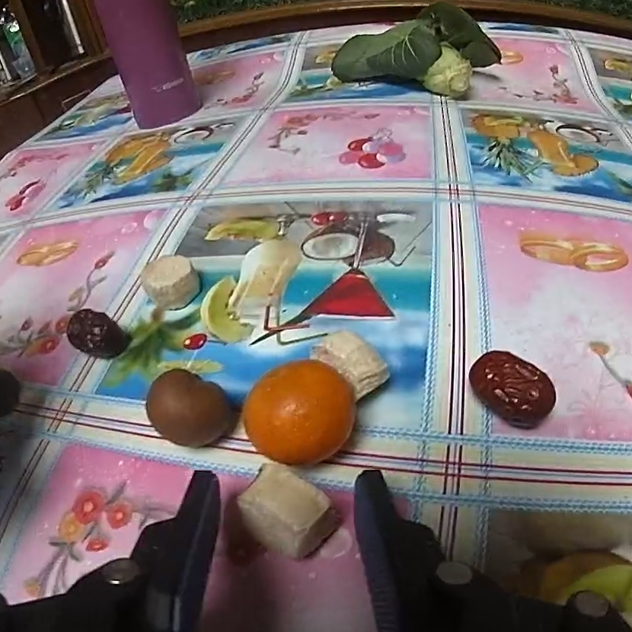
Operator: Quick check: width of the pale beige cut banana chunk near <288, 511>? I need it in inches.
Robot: Looks like 1.0 inches.
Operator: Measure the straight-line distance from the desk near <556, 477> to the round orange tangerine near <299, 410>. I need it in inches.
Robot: I get 3.1 inches.
